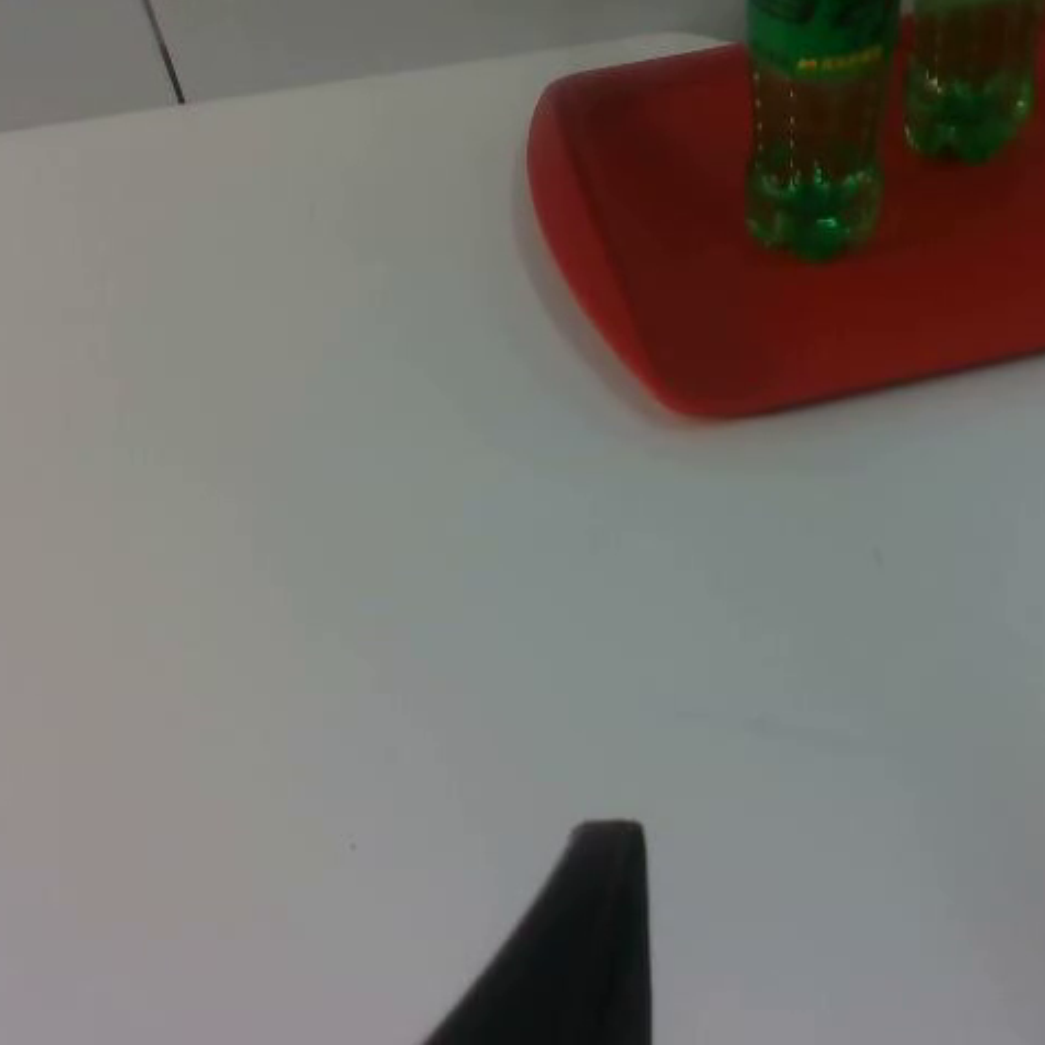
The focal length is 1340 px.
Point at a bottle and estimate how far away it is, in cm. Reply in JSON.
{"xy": [822, 45], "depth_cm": 52.7}
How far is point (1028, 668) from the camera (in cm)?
47.5
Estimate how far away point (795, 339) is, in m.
0.582
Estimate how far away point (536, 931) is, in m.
0.095
